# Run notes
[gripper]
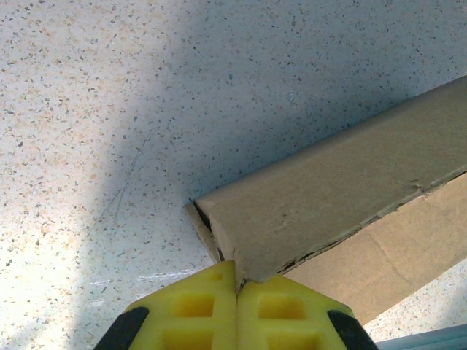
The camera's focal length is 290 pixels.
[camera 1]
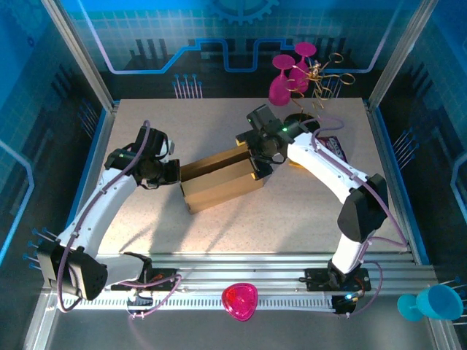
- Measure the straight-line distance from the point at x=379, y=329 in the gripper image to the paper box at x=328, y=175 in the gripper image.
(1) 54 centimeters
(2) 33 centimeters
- 2
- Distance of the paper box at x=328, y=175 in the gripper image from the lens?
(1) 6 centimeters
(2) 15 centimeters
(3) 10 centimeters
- 3
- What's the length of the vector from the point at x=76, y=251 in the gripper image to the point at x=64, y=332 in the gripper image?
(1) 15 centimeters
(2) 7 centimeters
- 2
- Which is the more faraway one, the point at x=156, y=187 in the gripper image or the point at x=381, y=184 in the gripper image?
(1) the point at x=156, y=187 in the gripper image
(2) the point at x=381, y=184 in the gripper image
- 1
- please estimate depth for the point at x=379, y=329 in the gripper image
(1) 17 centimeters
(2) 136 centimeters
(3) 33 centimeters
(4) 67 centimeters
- 3
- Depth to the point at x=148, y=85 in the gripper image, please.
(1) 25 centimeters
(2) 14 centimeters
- 1
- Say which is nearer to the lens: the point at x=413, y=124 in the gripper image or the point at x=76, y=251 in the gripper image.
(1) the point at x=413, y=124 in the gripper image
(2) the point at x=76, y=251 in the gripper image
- 1
